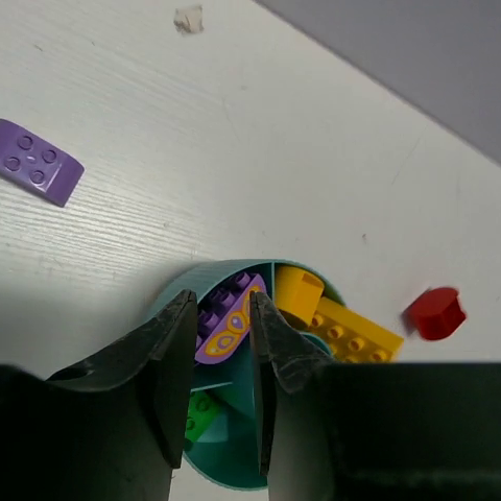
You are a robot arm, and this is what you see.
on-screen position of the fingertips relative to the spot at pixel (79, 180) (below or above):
Below.
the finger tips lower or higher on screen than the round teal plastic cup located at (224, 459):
Higher.
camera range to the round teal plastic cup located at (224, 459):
272 millimeters.
